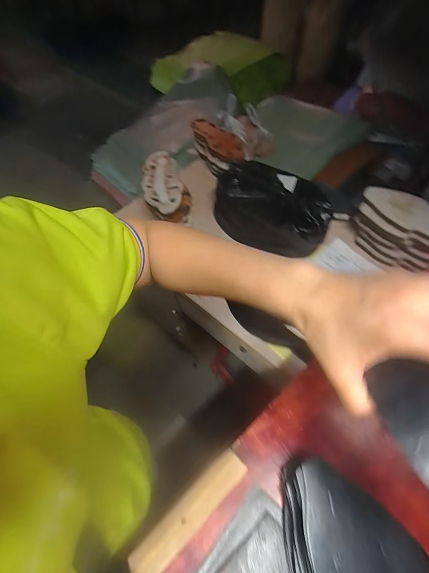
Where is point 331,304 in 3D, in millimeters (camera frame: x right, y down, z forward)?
(88, 14, 213)

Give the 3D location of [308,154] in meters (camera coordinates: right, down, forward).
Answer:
(0.426, -0.599, 1.279)

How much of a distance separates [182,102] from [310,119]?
0.82 metres

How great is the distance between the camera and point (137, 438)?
0.45m

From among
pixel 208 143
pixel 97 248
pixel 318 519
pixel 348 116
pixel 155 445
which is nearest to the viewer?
pixel 97 248

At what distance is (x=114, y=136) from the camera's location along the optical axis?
1790 mm

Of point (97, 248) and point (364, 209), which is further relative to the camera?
point (364, 209)

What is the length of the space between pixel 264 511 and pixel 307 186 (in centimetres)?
70.9

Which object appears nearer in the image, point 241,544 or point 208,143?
point 241,544

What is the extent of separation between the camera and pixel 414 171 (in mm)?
1630

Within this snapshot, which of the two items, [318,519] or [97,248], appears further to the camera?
[318,519]

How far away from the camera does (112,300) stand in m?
0.25

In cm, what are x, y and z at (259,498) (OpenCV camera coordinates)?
(5.3, 25.0, 33.3)

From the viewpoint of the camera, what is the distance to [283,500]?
328 mm

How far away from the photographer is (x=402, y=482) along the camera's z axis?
34.1 centimetres

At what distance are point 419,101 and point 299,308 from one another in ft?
5.75

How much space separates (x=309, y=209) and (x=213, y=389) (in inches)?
37.51

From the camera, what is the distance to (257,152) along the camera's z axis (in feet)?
4.09

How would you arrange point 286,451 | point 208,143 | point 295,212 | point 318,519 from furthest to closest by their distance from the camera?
point 208,143, point 295,212, point 286,451, point 318,519

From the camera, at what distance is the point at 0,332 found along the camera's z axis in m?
0.17

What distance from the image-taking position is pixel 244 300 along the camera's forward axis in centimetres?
25.7

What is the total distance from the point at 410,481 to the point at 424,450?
9.09 inches

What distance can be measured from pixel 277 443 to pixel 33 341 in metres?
0.32
